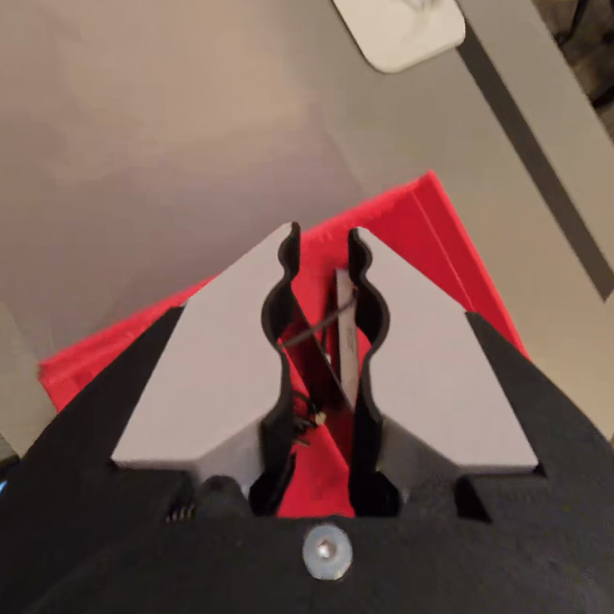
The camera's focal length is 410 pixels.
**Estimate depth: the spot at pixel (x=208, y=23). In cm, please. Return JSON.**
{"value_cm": 35.4}

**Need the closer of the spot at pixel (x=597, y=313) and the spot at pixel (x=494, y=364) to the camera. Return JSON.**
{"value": "spot at pixel (x=494, y=364)"}

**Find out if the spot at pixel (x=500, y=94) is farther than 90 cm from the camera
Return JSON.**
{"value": false}

